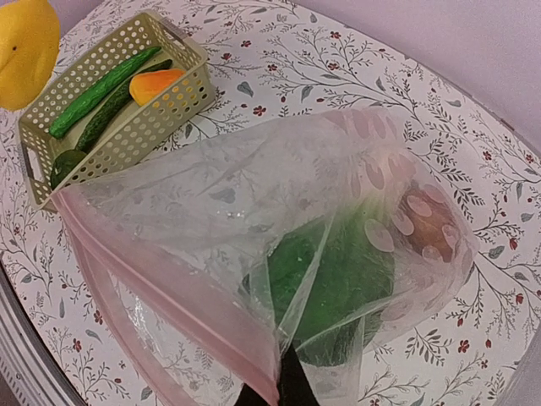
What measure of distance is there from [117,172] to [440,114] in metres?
0.444

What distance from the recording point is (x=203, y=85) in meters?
0.346

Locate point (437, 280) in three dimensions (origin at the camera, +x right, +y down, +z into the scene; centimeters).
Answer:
(18.5, 8.8, 27.7)

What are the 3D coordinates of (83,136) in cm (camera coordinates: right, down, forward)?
(-28.6, -9.8, 36.7)

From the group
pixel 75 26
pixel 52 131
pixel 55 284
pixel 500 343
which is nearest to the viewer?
pixel 500 343

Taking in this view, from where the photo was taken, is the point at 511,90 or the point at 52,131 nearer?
the point at 511,90

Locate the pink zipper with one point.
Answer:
(170,296)

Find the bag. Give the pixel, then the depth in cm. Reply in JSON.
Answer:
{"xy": [254, 194], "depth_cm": 30.4}

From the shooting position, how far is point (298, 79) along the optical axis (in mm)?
385

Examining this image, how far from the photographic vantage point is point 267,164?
328mm

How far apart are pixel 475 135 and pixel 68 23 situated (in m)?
0.949

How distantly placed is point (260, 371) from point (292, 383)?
0.41 inches

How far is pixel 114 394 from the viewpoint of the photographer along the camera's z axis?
0.910 feet

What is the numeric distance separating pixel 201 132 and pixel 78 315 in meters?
0.309

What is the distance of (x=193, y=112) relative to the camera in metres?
0.371

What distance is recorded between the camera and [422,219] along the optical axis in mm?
295

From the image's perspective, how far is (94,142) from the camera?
0.388 meters

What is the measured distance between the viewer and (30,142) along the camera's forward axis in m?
0.339
